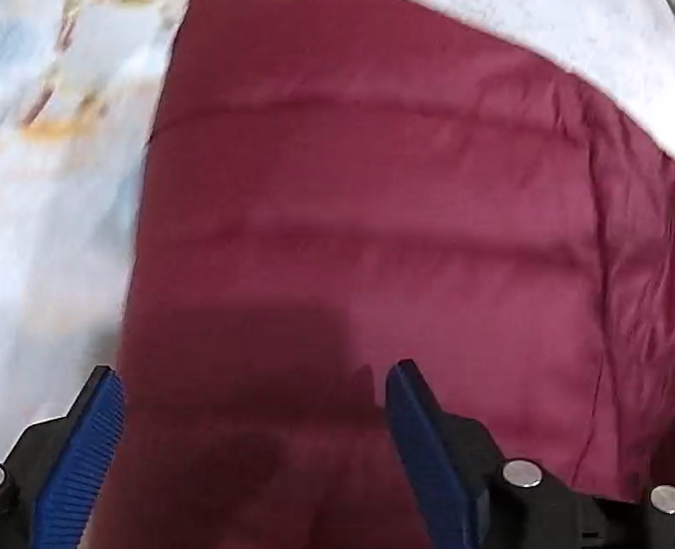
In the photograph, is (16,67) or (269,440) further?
(16,67)

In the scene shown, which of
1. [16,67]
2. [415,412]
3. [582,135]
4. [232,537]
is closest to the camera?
[415,412]

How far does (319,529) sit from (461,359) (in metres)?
0.062

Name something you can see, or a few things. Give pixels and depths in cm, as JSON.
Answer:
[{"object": "jacket", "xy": [425, 327], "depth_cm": 15.5}]

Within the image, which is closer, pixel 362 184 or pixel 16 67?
pixel 362 184

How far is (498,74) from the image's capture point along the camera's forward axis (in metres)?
0.194

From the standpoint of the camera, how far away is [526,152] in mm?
185

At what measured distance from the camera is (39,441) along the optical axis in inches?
3.08

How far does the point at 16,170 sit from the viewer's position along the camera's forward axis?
0.863 feet

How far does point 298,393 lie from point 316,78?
0.111 metres

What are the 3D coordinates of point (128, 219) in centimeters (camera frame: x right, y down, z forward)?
(-10.9, -2.9, 26.4)

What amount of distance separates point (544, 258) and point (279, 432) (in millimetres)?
102

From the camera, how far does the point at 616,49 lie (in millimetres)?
402

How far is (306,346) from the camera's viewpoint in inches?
5.82

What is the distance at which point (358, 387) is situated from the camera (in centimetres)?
14.4

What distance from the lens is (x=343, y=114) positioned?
0.180 meters

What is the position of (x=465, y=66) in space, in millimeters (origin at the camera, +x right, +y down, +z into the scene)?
(52, -79, 193)

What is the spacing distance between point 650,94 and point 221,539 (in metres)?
0.468
